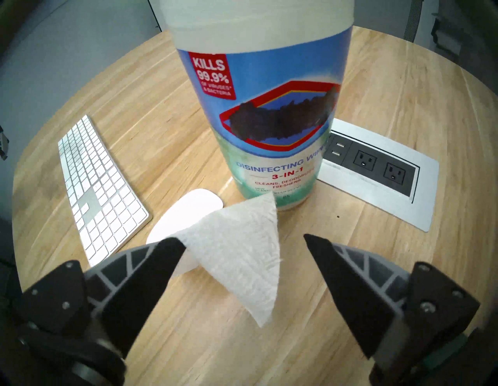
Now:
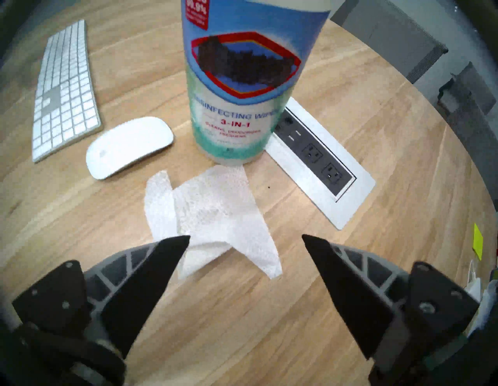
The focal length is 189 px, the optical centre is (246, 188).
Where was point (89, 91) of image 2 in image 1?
[125, 185]
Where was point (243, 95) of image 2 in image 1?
[292, 146]
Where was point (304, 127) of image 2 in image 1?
[345, 137]
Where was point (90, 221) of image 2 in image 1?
[173, 315]
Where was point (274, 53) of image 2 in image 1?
[316, 92]
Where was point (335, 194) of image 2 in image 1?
[408, 194]
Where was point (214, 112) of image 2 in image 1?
[264, 172]
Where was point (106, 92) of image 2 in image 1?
[141, 180]
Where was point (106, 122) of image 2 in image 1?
[153, 209]
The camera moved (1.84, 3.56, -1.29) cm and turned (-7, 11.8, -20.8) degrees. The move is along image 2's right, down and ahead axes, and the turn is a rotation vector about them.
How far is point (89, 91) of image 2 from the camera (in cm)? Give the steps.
In image 1: (125, 185)
Lens distortion: too large to triangulate
Depth by eye ≈ 24.4 cm
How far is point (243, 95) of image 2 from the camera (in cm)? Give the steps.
In image 1: (292, 146)
Lens distortion: small
Corrected for the turn = (292, 146) rotated by (7, -11.8, 20.8) degrees = (270, 136)
Parallax in y = 136 − 95 = 41 px
Pixels from centre = 136 − 188 = -52 px
Depth = (focal length × move down − pixels from centre × move ahead) ÷ parallax = (189 × 3.56 − (-52) × (-1.29)) ÷ 41 = (672.84 − 67.08) ÷ 41 = 605.76 ÷ 41 = 14.8 cm
